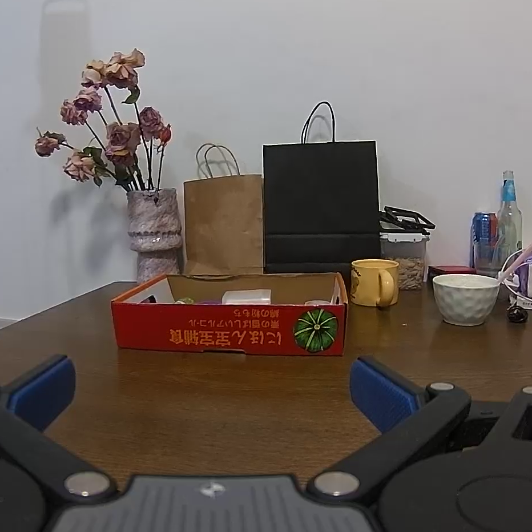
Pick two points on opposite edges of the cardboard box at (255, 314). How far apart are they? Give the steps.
True span ~ 32.2 cm
Edges: (112, 314), (346, 314)
Apparent span = 346 - 112 = 234 px
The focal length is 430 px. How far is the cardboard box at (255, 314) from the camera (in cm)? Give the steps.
Depth = focal length * true span / apparent span = 430 * 32.2 / 234 = 59.2 cm
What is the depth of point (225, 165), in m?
1.05
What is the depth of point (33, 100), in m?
1.19
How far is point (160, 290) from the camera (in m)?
0.76
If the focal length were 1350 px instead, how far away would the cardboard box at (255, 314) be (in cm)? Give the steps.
Depth = focal length * true span / apparent span = 1350 * 32.2 / 234 = 185.8 cm
